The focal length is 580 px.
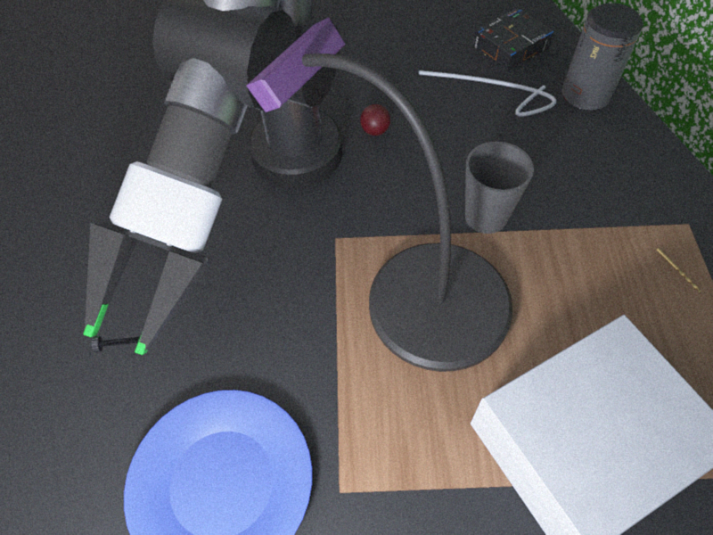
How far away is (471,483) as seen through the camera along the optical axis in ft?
1.772

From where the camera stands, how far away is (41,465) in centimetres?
55.9

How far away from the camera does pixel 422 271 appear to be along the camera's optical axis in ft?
2.109

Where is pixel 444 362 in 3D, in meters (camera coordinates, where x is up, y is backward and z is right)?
(-0.095, -0.586, 0.088)

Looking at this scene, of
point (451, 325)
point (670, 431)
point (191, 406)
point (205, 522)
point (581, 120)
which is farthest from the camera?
point (581, 120)

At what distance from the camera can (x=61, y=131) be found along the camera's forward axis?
2.617 ft

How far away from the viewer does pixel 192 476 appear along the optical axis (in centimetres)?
54.6

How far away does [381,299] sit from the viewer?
0.626m

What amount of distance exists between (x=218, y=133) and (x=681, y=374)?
0.513m

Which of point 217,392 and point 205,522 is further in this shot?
point 217,392

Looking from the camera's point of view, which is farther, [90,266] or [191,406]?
[191,406]

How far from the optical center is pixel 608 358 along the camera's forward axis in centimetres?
52.4

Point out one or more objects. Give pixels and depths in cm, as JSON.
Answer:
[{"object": "can", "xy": [602, 55], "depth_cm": 71.7}, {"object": "plate", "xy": [219, 470], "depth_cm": 54.8}, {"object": "bolt", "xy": [100, 343], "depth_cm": 52.6}, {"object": "cup", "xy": [495, 174], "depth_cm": 67.8}]

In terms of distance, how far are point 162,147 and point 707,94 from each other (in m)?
0.925

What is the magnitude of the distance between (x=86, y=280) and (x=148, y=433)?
21.5 cm

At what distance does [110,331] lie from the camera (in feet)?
2.078

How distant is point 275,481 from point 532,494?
23.0 centimetres

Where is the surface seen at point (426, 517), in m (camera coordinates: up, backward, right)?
(-0.226, -0.526, 0.063)
